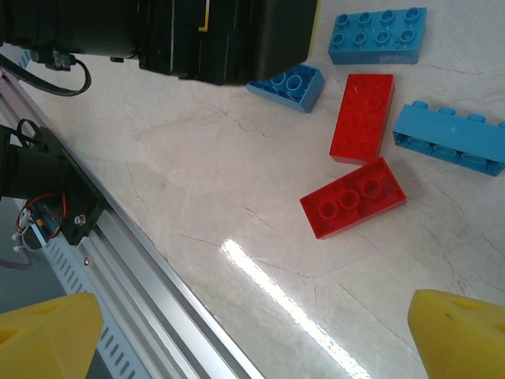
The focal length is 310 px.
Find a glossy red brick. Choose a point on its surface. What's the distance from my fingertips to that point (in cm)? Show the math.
Where the fingertips would meet: pixel (253, 307), depth ~ 9.3 cm
Glossy red brick: pixel (368, 191), depth ~ 20.7 cm
Forward = object depth - fingertip depth = 20.7 - 9.3 = 11.4 cm
Right of the fingertips ~ 7.9 cm
Down from the fingertips ~ -3.5 cm
Straight-line distance = sqrt(forward**2 + right**2 + down**2) = sqrt(11.4**2 + 7.9**2 + (-3.5)**2) = 14.3 cm
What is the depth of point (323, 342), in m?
0.22
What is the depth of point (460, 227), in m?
0.20
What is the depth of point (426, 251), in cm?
20.3
